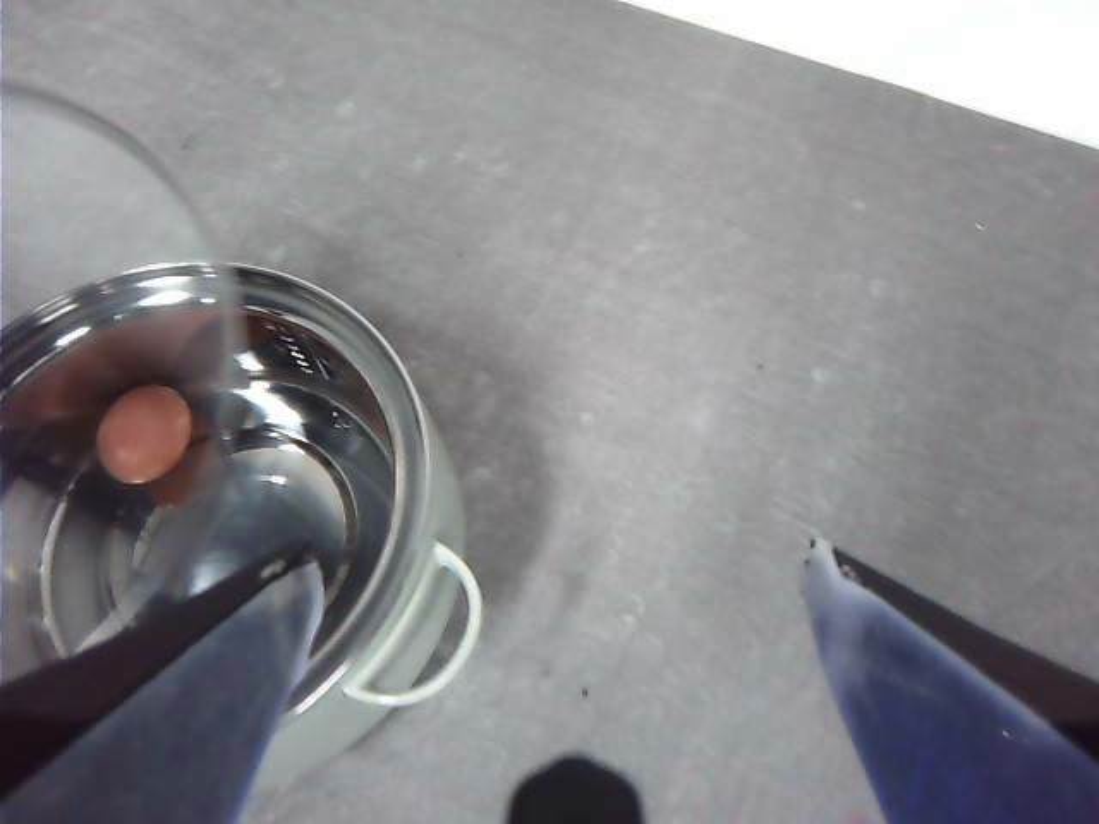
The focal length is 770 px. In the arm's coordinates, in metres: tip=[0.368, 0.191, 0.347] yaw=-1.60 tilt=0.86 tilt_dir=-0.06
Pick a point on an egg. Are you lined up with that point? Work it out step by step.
Egg: pixel (143, 431)
Where the gripper would land if lowered straight down: (531, 738)
Offset right in the picture ≈ -0.208 m
Offset up in the picture ≈ 0.139 m
Picture right, in the arm's axes = (cos(yaw), sin(yaw)) = (cos(-1.60), sin(-1.60)) = (-0.029, -1.000)
Picture up, in the arm's axes = (-sin(yaw), cos(yaw)) = (1.000, -0.029)
Move = offset right · picture right + offset up · picture up = -0.208 · (-0.029, -1.000) + 0.139 · (1.000, -0.029) = (0.145, 0.204) m
New position = tip + move = (0.368, 0.191) + (0.145, 0.204) = (0.513, 0.395) m
Length of the move = √(0.145² + 0.204²) = 0.250 m
Lined up (within 0.02 m)? 0.250 ≥ 0.02, so no
